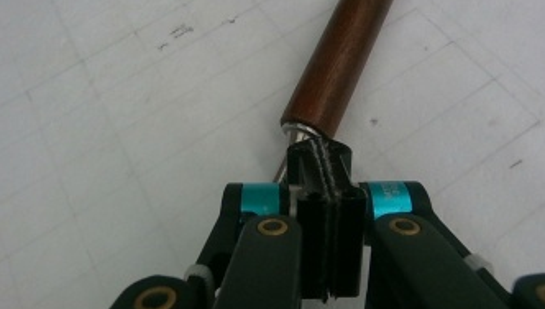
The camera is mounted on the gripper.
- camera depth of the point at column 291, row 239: 0.064 m
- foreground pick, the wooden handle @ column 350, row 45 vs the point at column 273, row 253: The point at column 273, row 253
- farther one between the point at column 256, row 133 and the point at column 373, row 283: The point at column 256, row 133
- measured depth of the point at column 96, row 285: 0.108 m
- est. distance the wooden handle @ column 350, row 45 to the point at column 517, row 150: 0.060 m
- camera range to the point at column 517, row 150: 0.106 m
